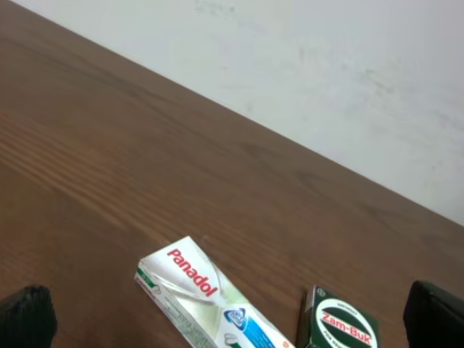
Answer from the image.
Prompt: Where does the white Panadol box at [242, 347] sit relative to the end effector, in its frame, along all three axes? Measure in centimetres. Tell me briefly.
Response: Go 1.5 cm right, 14.0 cm down and 9.8 cm forward.

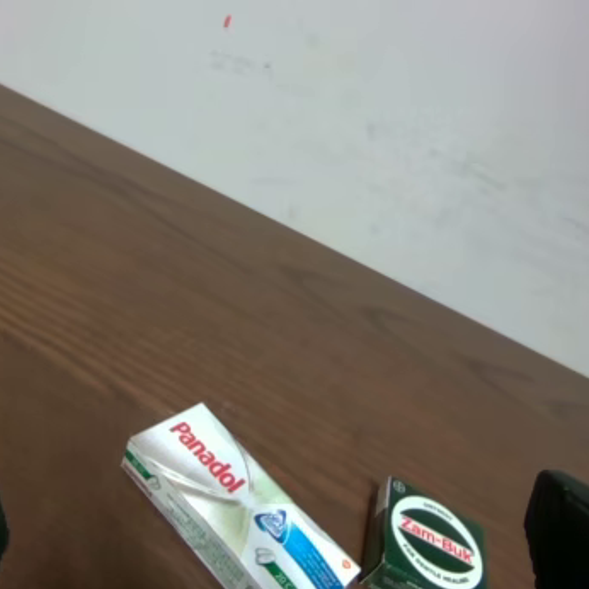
Prompt: Where does the green Zam-Buk box at [424, 559] sit relative to the end effector, in its frame, along all three axes? Measure in centimetres. Tell me briefly.
Response: Go 9.0 cm right, 17.1 cm down and 12.9 cm forward.

